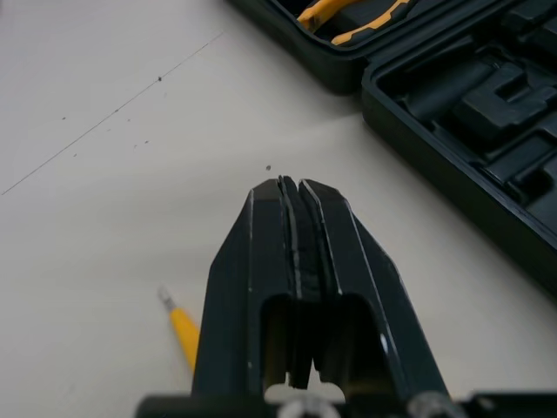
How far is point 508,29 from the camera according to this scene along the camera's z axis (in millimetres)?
207

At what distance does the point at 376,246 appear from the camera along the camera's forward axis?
0.220ft

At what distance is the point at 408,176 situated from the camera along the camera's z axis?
0.595 ft

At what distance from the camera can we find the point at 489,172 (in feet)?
0.517

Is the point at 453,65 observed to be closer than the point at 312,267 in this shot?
No

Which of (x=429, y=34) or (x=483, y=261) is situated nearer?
(x=483, y=261)

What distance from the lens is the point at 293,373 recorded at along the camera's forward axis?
0.218ft

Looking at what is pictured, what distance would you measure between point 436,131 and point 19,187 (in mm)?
295

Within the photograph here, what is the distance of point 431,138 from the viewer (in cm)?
16.7

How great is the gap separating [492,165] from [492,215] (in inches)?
1.02

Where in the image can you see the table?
(104, 200)

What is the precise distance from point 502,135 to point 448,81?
5.2 centimetres

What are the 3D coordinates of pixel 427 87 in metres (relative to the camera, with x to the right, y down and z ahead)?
(0.087, -0.071, 0.200)

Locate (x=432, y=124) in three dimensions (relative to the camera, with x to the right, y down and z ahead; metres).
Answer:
(0.083, -0.045, 0.185)

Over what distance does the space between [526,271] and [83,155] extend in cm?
29.3

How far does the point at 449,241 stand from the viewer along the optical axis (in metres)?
0.156

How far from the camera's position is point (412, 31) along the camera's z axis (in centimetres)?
21.3

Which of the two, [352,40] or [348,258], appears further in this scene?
[352,40]
